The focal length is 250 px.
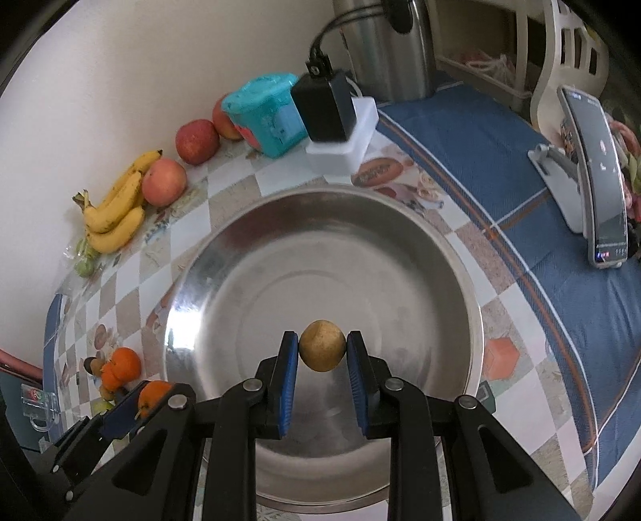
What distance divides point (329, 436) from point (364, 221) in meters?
0.156

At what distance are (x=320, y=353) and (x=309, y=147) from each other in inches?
7.55

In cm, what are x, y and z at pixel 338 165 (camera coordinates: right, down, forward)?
(1.9, -10.5, 21.8)

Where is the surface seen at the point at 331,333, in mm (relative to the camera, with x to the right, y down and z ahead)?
(6, 29, 122)

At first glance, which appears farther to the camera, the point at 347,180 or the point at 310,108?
the point at 347,180

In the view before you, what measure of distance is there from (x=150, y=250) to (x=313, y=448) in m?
0.306

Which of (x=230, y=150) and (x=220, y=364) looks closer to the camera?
(x=220, y=364)

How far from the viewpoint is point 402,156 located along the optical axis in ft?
0.709

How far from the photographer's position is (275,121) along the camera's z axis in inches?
8.91

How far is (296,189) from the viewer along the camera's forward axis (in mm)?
190

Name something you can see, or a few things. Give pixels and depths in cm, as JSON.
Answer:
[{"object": "small tan round fruit", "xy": [323, 351], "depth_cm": 11.8}]

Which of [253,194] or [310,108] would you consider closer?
[310,108]

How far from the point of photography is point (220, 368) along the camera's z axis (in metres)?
0.182

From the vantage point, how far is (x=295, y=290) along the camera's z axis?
0.192 metres

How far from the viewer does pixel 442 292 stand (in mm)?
139

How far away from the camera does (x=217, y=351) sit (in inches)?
7.42

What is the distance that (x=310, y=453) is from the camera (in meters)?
0.138

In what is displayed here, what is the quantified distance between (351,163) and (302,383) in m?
0.193
